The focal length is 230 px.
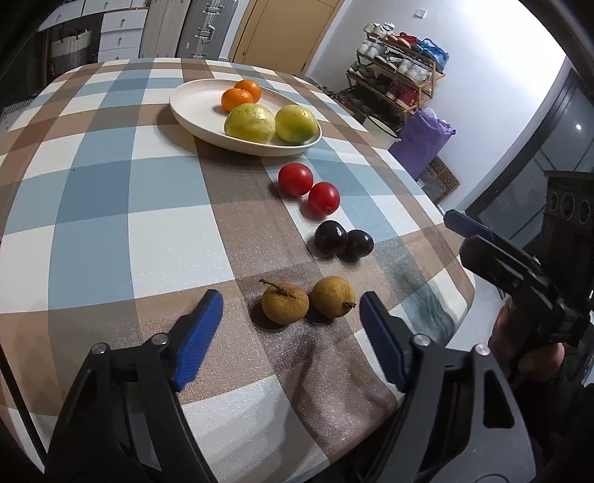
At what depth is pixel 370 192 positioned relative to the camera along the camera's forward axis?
28.2 cm

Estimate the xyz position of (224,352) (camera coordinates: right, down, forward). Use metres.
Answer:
(-0.037, 0.066, 0.110)

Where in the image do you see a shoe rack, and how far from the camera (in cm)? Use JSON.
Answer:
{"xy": [397, 70], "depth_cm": 111.6}

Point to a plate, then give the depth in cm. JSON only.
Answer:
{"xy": [193, 108], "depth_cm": 23.7}

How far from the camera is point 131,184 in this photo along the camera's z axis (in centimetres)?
14.7

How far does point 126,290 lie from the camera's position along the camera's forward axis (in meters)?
0.105

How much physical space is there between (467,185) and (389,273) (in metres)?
1.492

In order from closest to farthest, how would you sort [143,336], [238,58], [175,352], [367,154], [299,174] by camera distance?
[175,352] → [143,336] → [299,174] → [367,154] → [238,58]

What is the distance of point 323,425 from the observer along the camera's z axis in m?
0.100

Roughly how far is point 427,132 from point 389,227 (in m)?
1.252

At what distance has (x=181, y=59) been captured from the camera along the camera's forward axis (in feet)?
1.246

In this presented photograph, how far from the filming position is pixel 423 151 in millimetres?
1181

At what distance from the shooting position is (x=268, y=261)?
6.26 inches

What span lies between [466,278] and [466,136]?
1390mm

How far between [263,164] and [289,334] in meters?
0.164

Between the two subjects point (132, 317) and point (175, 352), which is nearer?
point (175, 352)

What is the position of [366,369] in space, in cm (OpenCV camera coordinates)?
(5.3, 9.6, 13.4)

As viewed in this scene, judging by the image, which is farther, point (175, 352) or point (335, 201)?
point (335, 201)

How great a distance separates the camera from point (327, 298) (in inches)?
5.23
